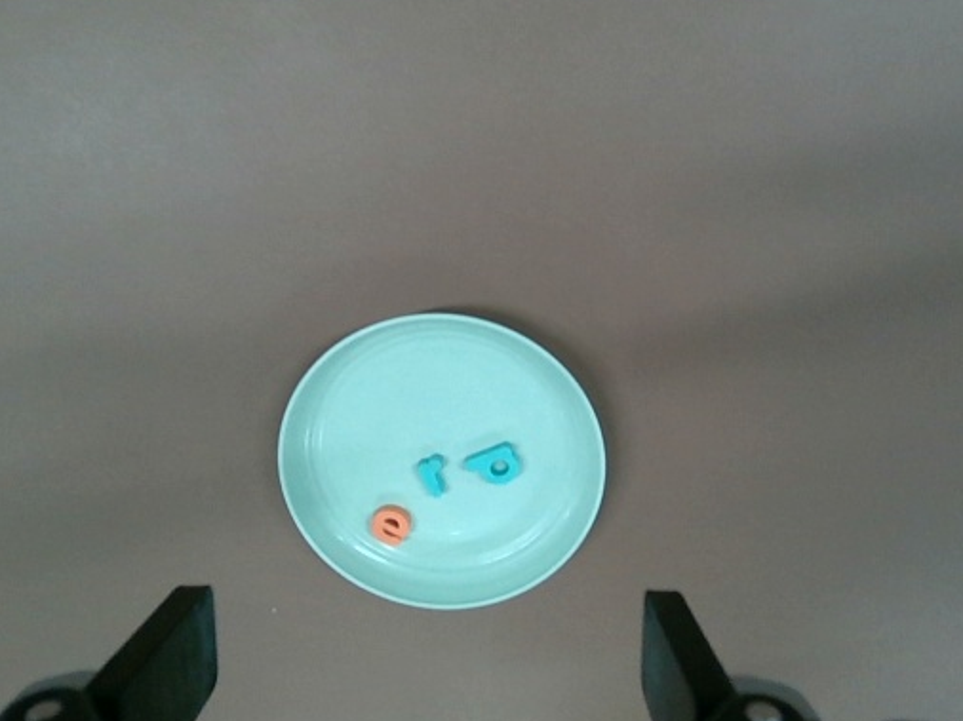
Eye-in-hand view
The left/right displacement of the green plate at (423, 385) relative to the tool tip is 2.4 cm left.
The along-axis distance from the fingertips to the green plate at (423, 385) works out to 28.9 cm.
